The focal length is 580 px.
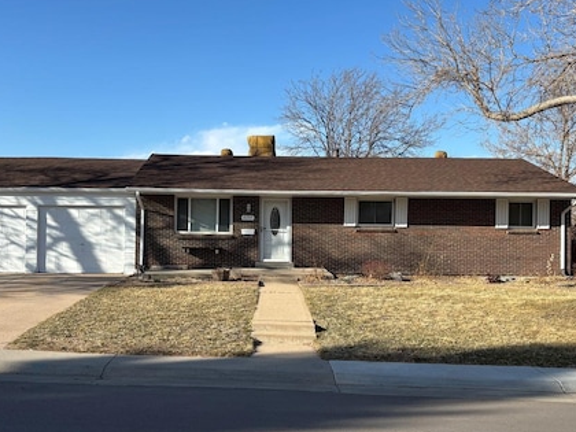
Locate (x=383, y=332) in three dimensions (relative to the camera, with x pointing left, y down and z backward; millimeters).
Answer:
(-1587, 1961, -9873)

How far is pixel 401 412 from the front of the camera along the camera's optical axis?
6211 mm

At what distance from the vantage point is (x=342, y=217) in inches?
747

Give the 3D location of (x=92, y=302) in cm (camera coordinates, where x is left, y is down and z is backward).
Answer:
(418, 185, -1212)

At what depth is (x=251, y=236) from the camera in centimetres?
1858

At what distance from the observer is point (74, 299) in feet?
41.2

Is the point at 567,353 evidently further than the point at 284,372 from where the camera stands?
Yes

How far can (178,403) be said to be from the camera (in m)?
6.09

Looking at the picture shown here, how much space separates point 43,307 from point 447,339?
25.4 feet

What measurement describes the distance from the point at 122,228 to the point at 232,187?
4.02 metres

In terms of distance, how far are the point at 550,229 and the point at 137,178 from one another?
44.1 feet

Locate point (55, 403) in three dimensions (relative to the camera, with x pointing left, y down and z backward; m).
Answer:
(2.43, 1.96, -5.87)

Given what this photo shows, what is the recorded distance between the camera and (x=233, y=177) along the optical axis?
19366mm

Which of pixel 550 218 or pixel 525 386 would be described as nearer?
pixel 525 386

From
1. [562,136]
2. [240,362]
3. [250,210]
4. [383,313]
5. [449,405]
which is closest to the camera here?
[449,405]

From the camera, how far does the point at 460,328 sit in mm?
10372

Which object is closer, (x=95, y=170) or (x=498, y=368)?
(x=498, y=368)

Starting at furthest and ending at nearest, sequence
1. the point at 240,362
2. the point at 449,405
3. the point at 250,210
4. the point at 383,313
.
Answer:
1. the point at 250,210
2. the point at 383,313
3. the point at 240,362
4. the point at 449,405

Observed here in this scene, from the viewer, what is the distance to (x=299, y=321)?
1023 cm

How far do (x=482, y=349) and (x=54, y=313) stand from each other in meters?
7.62

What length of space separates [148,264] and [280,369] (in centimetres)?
1151

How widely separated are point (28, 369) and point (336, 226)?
42.1ft

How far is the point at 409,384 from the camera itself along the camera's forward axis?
734cm
